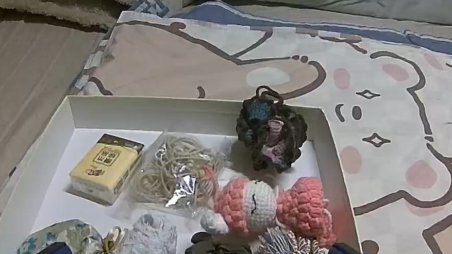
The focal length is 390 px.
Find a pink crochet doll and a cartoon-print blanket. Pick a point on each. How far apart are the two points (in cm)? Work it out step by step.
Pink crochet doll: pixel (247, 207), depth ≈ 33.6 cm
Cartoon-print blanket: pixel (445, 144), depth ≈ 45.0 cm
Offset across the image ≈ 29.9 cm
Depth offset = 45.0 - 33.6 = 11.4 cm
Distance = sqrt(offset across the image^2 + depth offset^2) = sqrt(29.9^2 + 11.4^2) = 32.0 cm
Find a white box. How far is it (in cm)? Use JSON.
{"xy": [41, 202], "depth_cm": 39.1}
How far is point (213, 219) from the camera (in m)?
0.334
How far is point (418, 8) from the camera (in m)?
0.736
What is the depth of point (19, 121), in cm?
51.9
